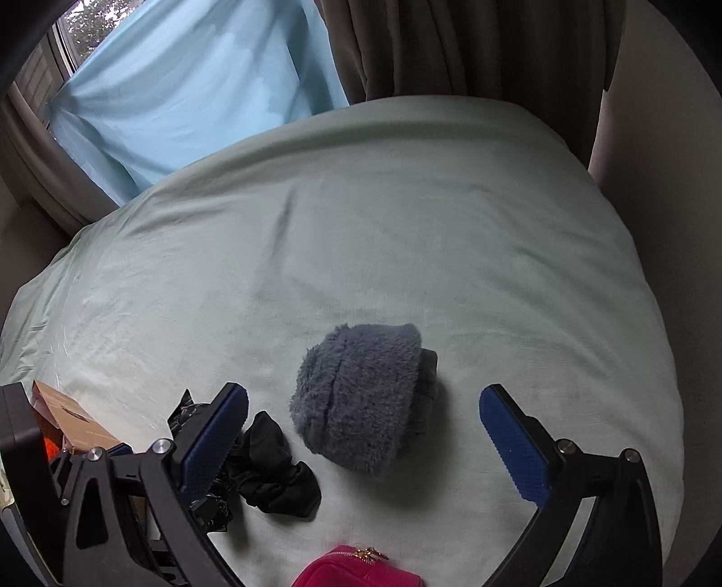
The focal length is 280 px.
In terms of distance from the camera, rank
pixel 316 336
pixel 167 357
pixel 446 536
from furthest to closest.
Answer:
1. pixel 167 357
2. pixel 316 336
3. pixel 446 536

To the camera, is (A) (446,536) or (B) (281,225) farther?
(B) (281,225)

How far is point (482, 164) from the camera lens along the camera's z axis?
0.284m

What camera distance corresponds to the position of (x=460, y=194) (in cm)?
27.0

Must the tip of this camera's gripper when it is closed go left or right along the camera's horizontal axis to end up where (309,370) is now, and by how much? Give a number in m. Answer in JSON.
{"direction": "left", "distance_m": 0.027}

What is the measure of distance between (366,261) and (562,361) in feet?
0.628

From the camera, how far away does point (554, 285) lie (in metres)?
0.196

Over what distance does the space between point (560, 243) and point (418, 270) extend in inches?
5.84

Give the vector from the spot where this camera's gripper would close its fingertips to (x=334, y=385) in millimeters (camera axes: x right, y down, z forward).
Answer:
(-14, 1, 1)

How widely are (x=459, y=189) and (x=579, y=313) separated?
7.10 inches

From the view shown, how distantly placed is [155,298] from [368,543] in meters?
0.402

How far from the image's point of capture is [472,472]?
0.149m

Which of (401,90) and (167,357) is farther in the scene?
(401,90)

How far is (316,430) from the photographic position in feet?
0.422

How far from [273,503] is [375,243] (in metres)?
0.237

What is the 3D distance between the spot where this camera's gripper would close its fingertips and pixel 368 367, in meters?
0.008

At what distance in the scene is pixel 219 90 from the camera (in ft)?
1.720

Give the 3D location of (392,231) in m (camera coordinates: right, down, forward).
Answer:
(0.032, -0.075, 0.266)

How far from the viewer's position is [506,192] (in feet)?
0.842

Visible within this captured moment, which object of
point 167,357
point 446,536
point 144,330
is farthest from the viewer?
point 144,330

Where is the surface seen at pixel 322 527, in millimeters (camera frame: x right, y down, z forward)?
(-27, 157, 151)

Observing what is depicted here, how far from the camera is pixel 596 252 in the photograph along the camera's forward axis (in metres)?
0.196

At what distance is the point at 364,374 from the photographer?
0.131 m

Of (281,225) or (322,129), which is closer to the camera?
(281,225)

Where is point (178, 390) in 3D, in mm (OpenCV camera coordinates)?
(-194, 89, 241)

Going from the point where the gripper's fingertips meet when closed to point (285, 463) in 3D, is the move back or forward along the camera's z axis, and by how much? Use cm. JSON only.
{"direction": "forward", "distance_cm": 3.2}

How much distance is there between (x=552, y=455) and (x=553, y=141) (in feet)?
1.394
